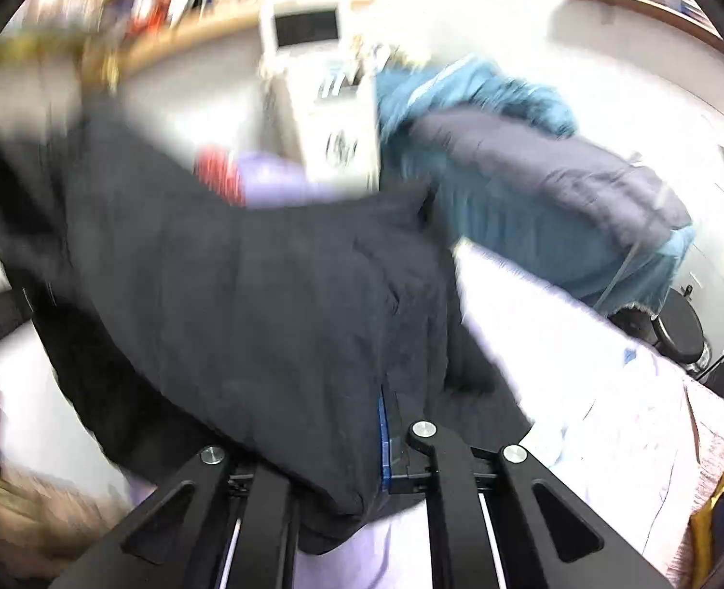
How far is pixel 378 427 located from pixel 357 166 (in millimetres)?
1091

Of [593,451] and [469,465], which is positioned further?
[593,451]

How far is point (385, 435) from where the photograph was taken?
83mm

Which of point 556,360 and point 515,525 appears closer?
point 515,525

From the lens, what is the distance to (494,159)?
92.0 centimetres

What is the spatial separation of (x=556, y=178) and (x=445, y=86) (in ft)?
2.330

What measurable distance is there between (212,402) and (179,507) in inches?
1.28

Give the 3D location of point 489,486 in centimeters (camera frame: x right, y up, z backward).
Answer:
(3.7, -5.5, -6.7)

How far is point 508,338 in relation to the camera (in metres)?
0.351

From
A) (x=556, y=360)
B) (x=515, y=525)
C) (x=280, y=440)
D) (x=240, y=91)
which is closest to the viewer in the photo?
(x=515, y=525)

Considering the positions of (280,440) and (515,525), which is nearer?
(515,525)

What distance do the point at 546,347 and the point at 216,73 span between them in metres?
1.612

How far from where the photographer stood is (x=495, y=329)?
0.361m

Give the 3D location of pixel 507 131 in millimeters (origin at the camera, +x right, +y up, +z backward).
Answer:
(566, 633, -932)

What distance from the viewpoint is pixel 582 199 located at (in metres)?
0.651

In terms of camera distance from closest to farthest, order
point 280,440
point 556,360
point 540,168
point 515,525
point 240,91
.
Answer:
point 515,525
point 280,440
point 556,360
point 540,168
point 240,91

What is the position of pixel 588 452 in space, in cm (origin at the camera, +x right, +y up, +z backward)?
(26.4, -18.2, -23.4)

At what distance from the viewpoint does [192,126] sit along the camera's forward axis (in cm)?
110.3

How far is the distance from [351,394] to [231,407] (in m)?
0.037

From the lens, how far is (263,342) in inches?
3.38

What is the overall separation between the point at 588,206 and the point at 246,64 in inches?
60.34

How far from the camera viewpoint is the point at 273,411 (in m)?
0.075

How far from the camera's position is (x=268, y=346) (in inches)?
3.36
